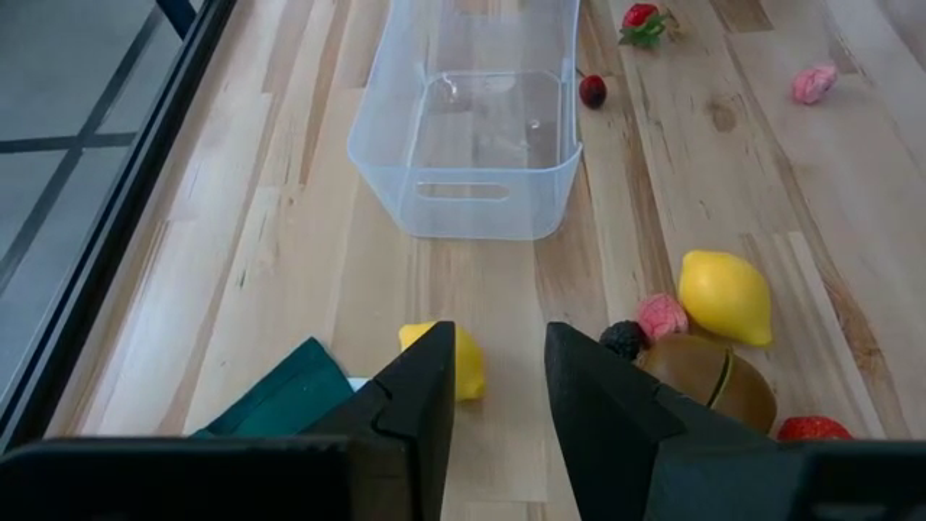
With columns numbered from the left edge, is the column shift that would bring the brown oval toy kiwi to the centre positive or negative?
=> Negative.
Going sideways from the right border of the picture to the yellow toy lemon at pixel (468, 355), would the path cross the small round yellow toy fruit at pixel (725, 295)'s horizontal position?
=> Yes.
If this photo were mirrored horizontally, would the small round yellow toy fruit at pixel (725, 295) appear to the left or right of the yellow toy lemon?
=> Left.
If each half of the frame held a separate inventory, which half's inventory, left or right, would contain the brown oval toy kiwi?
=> Right.
